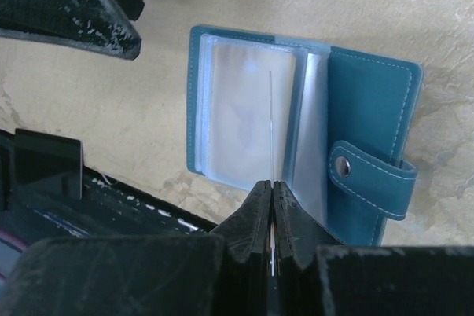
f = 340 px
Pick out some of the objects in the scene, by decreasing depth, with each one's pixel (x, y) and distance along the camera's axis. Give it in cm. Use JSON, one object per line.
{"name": "teal card holder wallet", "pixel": [335, 122], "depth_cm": 17.3}
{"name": "grey metal object", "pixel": [342, 164], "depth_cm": 16.1}

